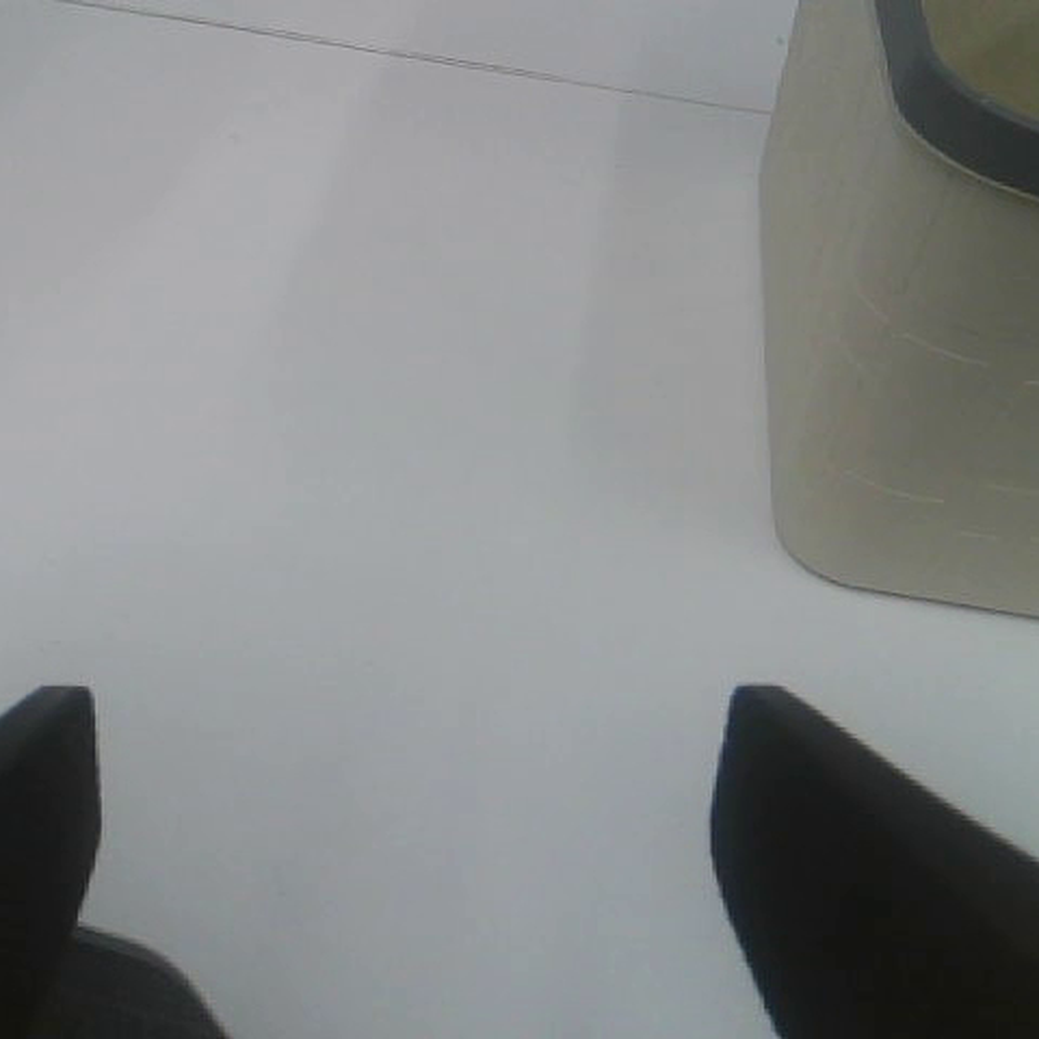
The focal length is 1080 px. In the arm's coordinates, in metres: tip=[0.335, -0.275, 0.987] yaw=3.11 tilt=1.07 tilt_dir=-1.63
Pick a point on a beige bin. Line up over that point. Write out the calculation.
Beige bin: at (927, 388)
Spot straight below the gripper: below the image
Offset right in the image ≈ 0.176 m
Offset up in the image ≈ 0.192 m
Image right, in the arm's axes = (cos(yaw), sin(yaw)) = (cos(3.11), sin(3.11)) = (-1.000, 0.032)
Image up, in the arm's axes = (-sin(yaw), cos(yaw)) = (-0.032, -1.000)
Move = offset right × image right + offset up × image up = 0.176 × (-1.000, 0.032) + 0.192 × (-0.032, -1.000) = (-0.182, -0.186) m
Target = tip + move = (0.335, -0.275) + (-0.182, -0.186) = (0.153, -0.461) m
Distance to move = √((-0.182)² + (-0.186)²) = 0.260 m
Lined up already (within 0.02 m)? 0.260 ≥ 0.02, so no
